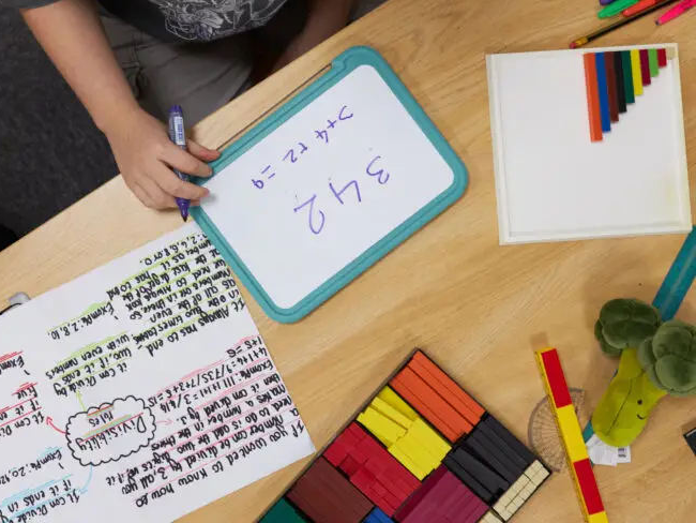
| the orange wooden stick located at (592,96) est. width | 1.1 centimetres |
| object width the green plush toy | 10.5 centimetres |
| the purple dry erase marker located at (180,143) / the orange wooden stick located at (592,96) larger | the purple dry erase marker |
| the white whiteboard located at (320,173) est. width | 17.1 centimetres |
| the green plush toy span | 15.2 centimetres |
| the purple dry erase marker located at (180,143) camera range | 110.3 centimetres |
